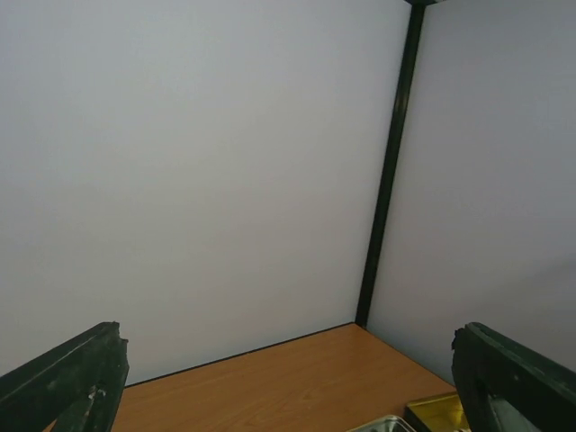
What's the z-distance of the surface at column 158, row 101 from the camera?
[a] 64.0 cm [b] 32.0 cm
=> a
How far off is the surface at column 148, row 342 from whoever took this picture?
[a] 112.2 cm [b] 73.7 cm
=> b
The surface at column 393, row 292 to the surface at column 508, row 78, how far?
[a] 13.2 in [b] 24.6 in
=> b
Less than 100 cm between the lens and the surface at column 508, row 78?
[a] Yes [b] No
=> a
